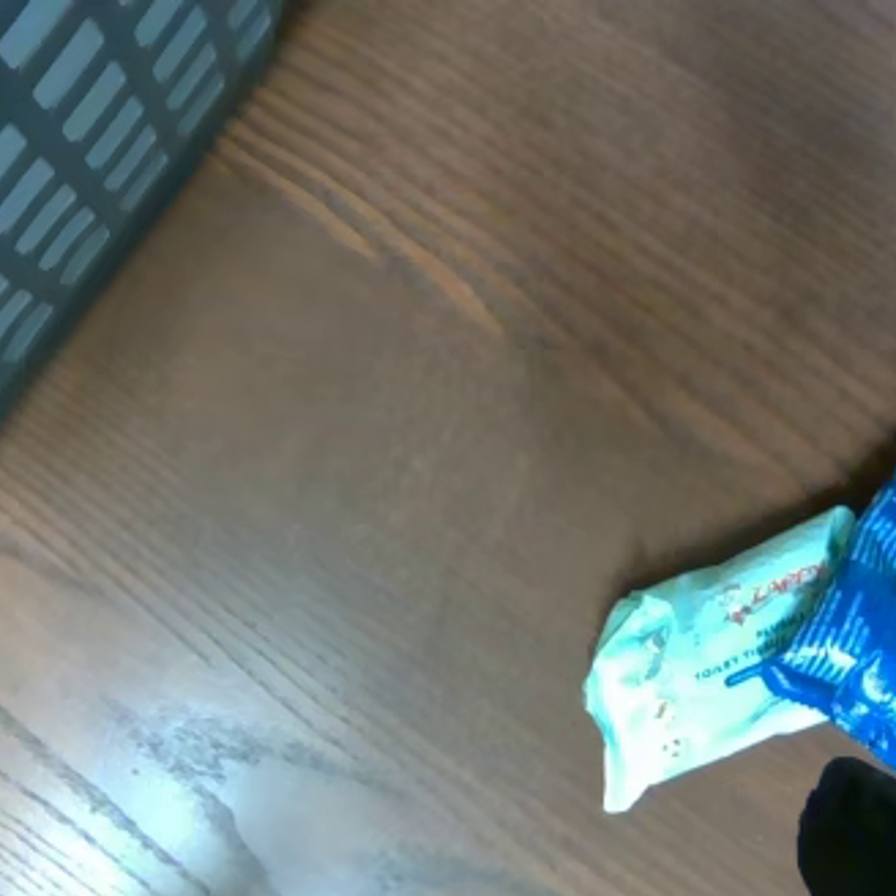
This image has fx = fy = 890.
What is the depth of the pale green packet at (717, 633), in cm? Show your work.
Actual span ≈ 6.5 cm
Endpoints: (691, 571), (762, 737)
Apparent span = √((762 − 691)² + (737 − 571)²) = 181 px
Depth = focal length × actual span ÷ apparent span = 890 × 6.5 ÷ 181 = 32.0 cm
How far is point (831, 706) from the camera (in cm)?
31.1
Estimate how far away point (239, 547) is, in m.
0.374
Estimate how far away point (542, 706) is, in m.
0.363
